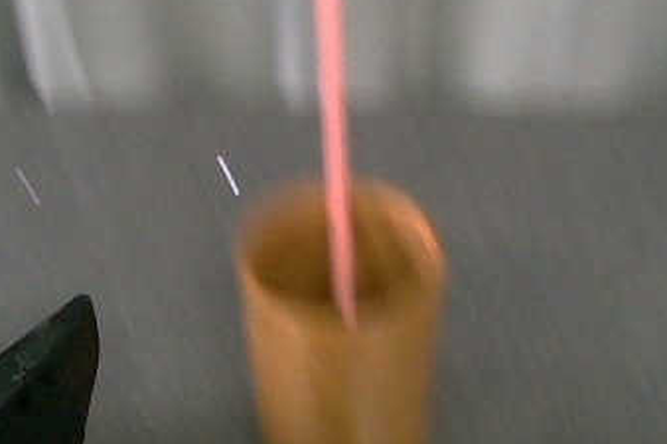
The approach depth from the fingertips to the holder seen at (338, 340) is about 0.14 m.
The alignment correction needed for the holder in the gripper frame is 0.01 m left and 0.14 m down.
